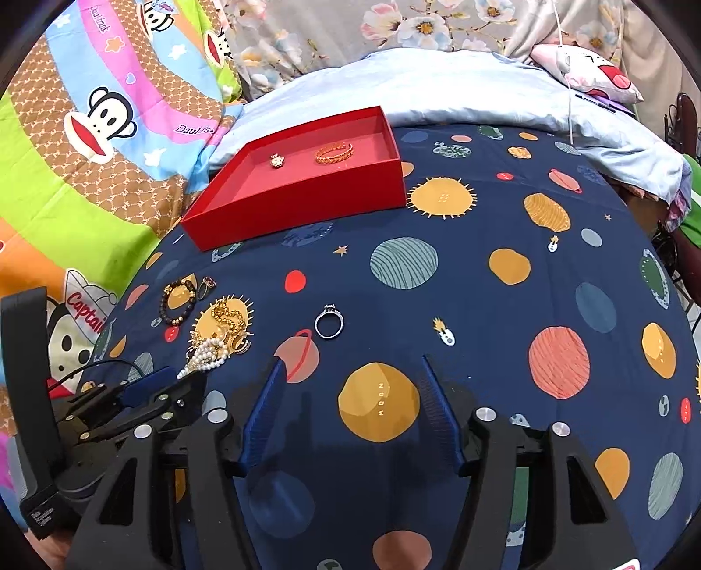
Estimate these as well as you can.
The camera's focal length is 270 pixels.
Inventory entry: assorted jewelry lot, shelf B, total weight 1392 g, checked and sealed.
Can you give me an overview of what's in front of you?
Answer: I see a surface covered with a navy cloth printed with planets and suns, with jewelry laid out on it. A shallow red box holds a couple of pieces, while a ring and a small pile of beads and chains lie on the cloth. Colorful cartoon fabric and other bedding surround the area.
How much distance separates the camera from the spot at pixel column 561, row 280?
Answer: It's 15.6 cm away.
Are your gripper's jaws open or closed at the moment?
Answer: Open, with nothing between them
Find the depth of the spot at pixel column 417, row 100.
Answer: I'd say 38.0 cm.
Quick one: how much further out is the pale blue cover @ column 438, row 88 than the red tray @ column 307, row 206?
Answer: The pale blue cover @ column 438, row 88 sits 20.0 cm further back.
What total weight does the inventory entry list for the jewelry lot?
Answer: The entry lists a total weight of 1392 g.
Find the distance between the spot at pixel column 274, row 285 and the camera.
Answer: 22.1 cm.
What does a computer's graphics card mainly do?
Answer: Renders images for the display
